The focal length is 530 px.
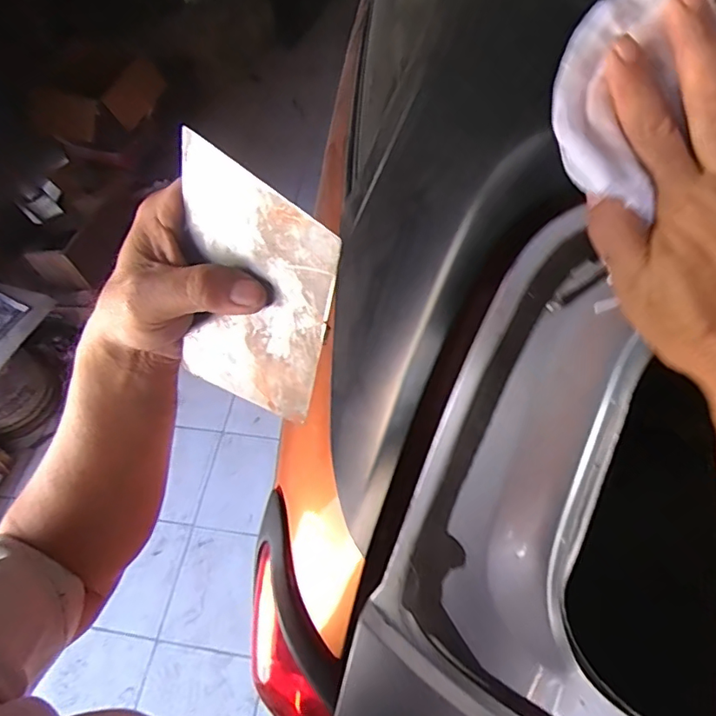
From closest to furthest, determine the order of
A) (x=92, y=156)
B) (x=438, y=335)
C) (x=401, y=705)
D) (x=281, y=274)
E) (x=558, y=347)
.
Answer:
(x=281, y=274)
(x=558, y=347)
(x=438, y=335)
(x=401, y=705)
(x=92, y=156)

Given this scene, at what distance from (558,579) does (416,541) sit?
98 millimetres

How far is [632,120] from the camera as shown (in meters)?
0.261

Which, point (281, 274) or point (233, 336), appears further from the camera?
point (233, 336)

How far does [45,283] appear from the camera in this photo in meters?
1.752

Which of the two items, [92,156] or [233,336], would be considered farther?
[92,156]

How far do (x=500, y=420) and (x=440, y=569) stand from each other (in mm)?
120

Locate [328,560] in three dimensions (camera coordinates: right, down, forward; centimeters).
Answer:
(-3.3, 23.0, 60.0)

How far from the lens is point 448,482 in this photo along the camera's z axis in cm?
36.8

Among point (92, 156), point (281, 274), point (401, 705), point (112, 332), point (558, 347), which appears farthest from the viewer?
point (92, 156)

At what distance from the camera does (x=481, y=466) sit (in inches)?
13.91

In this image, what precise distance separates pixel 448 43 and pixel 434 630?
0.476 meters

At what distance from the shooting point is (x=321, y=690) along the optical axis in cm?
50.9

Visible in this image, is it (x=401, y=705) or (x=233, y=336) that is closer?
(x=233, y=336)

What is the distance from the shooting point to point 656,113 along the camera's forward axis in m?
0.254

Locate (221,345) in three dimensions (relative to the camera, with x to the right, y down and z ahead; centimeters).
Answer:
(-8.1, -0.7, 31.0)

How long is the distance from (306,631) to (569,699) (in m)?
0.273

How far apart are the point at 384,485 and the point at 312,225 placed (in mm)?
260

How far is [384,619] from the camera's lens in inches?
16.09

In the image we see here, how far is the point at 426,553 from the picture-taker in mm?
383

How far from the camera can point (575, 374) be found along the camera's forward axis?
331 mm

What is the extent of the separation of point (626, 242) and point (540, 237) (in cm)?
6.8

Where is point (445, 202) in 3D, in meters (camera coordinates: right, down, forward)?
(0.065, -0.116, 0.391)
